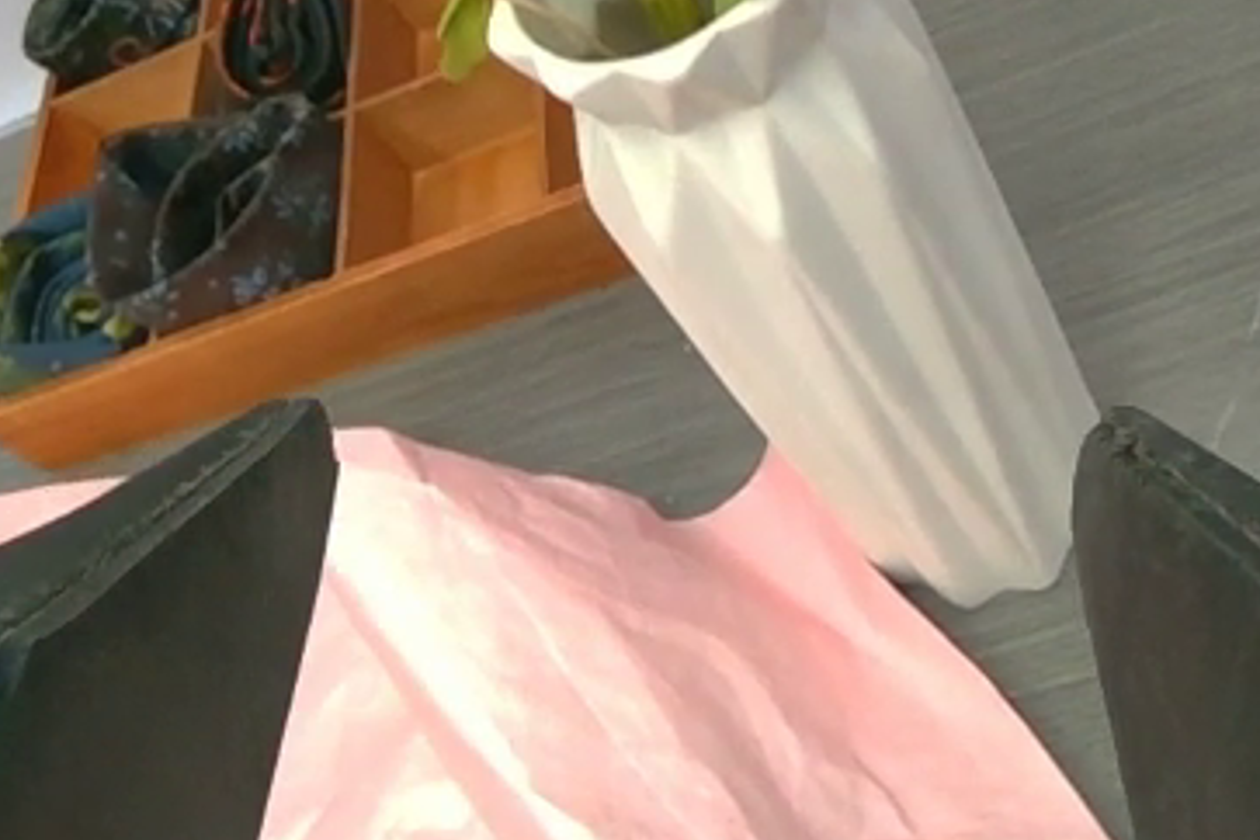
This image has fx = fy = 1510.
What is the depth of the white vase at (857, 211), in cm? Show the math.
Physical span ≈ 7.1 cm
Edge pixels: (682, 322), (973, 139)
Span in pixels = sqrt((973 - 682)^2 + (322 - 139)^2) = 344 px
Distance from the camera = focal length * physical span / span in pixels = 1510 * 7.1 / 344 = 31.2 cm
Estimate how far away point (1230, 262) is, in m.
0.46
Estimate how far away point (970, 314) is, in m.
0.33
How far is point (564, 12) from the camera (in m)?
0.29
